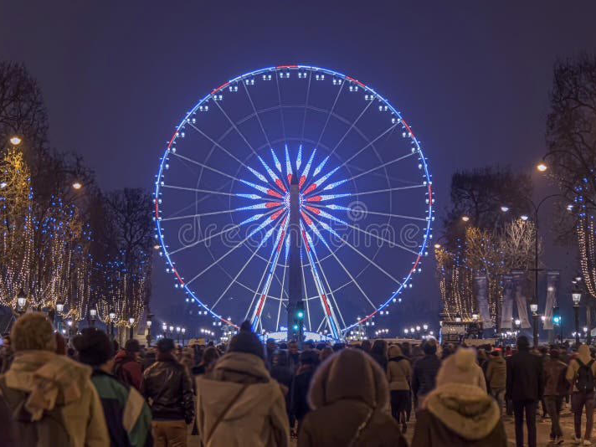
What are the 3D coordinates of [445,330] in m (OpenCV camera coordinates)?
(9.58, 6.92, 62.18)

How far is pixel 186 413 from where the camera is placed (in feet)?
35.7

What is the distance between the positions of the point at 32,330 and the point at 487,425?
301cm

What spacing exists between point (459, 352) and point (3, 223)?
39.3 meters

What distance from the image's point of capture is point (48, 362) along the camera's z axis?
6.06m

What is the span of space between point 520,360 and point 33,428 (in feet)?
37.3

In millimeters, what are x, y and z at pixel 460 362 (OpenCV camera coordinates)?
(1058, 905, 6231)

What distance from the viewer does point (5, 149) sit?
143 ft

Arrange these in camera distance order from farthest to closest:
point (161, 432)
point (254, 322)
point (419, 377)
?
1. point (254, 322)
2. point (419, 377)
3. point (161, 432)

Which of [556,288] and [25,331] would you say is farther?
[556,288]

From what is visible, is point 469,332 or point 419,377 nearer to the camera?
point 419,377

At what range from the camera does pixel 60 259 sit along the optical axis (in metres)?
53.8

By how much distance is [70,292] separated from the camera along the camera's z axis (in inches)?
2481

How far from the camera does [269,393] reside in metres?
6.96

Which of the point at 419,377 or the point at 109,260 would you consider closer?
the point at 419,377

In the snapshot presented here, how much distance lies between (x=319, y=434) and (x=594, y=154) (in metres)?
39.4

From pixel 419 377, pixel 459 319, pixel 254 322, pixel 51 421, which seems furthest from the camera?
pixel 459 319

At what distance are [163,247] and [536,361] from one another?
2702 cm

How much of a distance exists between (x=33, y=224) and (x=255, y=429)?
43.7 m

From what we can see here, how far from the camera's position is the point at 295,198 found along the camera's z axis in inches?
1551

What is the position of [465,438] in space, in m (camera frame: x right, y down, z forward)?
(1.04, 1.34, 5.97)

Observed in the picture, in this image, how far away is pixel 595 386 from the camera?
19.1m

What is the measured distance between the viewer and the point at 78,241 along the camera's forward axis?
60.0 m
